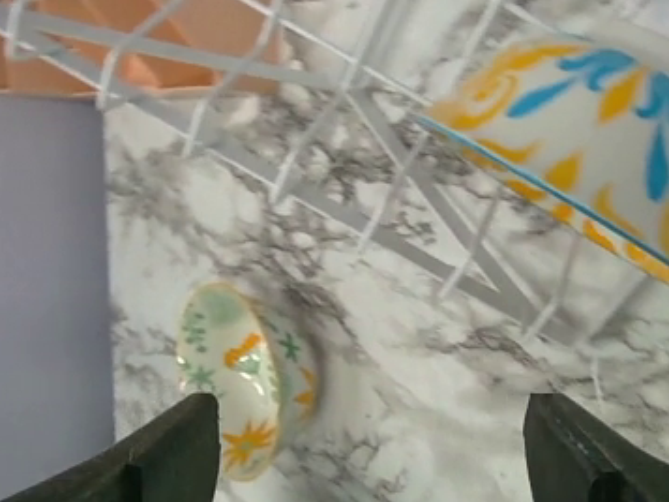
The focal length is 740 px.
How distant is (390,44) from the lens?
15.72 inches

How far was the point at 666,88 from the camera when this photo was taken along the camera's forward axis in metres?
0.19

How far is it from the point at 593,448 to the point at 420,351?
29.0 centimetres

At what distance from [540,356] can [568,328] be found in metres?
0.02

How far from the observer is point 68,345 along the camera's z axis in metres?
0.75

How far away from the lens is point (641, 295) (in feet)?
0.95

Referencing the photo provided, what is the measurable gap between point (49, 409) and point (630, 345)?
2.033ft

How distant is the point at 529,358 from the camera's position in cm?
33.5

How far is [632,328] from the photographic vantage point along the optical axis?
11.51 inches

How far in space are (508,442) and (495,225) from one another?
10.6 centimetres

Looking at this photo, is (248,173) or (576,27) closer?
(576,27)

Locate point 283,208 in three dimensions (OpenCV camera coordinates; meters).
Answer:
(-0.032, -0.026, 0.488)

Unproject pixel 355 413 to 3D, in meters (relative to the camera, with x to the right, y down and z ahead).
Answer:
(0.013, 0.098, 0.441)

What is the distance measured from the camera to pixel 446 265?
0.37 meters

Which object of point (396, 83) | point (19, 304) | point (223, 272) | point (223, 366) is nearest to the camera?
point (396, 83)

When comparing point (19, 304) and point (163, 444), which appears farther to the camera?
point (19, 304)

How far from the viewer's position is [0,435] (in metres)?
0.72

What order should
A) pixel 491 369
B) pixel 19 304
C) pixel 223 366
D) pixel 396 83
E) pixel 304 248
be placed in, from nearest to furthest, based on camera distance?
pixel 491 369
pixel 396 83
pixel 304 248
pixel 223 366
pixel 19 304

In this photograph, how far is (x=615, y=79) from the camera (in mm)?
191

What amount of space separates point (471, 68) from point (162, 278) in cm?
36.8

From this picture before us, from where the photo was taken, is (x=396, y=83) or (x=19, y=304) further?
(x=19, y=304)

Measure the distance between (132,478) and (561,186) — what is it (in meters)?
0.12

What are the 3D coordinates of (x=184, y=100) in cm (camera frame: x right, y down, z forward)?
(-11.2, -11.3, 58.6)
